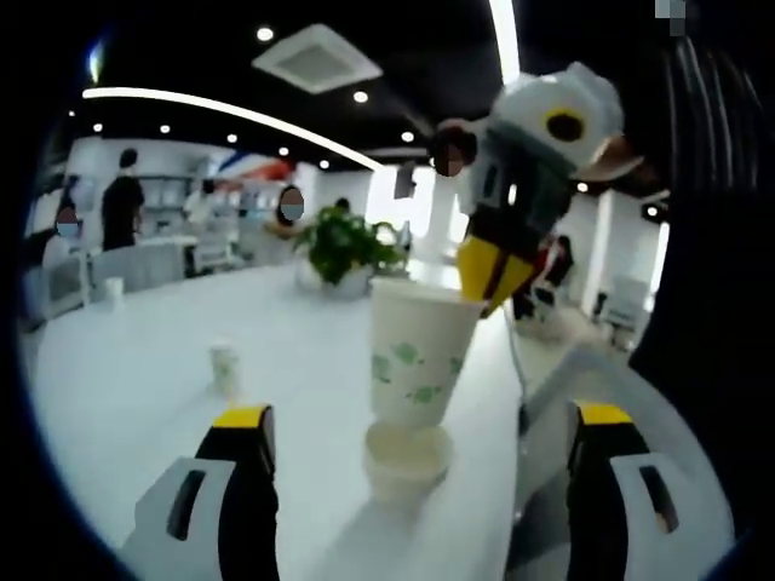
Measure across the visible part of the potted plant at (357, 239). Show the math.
True size ≈ 27.1 cm
Edges: (316, 272), (380, 222)
Size in pixels = sqrt((380 - 316)^2 + (272 - 222)^2) = 81 px
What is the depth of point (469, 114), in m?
2.96
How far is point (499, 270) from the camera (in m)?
0.16
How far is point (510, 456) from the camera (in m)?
0.29
